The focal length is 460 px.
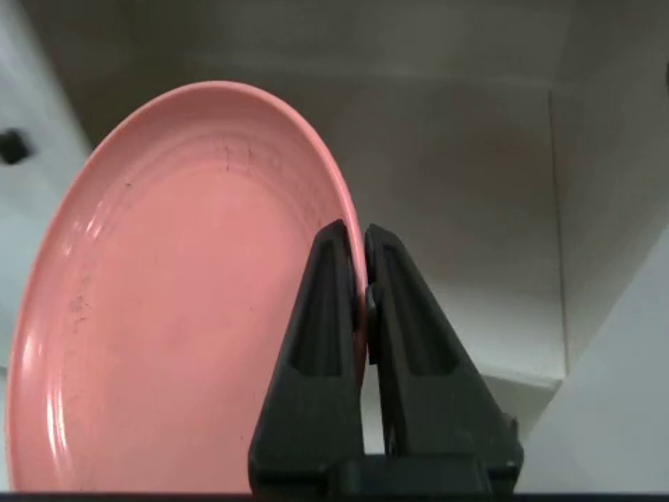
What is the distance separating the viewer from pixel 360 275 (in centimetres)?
10.2

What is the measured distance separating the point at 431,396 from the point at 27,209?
35.1 cm

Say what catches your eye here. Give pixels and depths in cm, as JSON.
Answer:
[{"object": "pink plate", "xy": [174, 292], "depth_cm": 16.3}]

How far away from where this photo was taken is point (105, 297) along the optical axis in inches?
6.92

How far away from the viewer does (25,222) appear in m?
0.34

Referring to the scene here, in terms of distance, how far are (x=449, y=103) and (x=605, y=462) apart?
47.9 cm

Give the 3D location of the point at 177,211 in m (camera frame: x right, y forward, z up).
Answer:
(-0.058, 0.166, 0.015)

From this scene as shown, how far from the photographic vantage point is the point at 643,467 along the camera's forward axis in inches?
8.74

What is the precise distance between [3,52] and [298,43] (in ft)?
1.67

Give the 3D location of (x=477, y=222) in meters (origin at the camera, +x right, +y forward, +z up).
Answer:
(0.144, 0.467, 0.029)

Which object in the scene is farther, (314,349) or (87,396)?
(87,396)

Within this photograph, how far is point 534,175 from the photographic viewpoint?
510 mm

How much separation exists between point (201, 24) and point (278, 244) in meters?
0.71

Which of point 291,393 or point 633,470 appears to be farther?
point 633,470

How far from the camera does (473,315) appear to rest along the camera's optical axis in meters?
0.39

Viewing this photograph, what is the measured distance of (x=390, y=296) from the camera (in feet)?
0.31

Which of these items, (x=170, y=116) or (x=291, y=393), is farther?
(x=170, y=116)

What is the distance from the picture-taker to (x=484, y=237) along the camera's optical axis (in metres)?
0.45
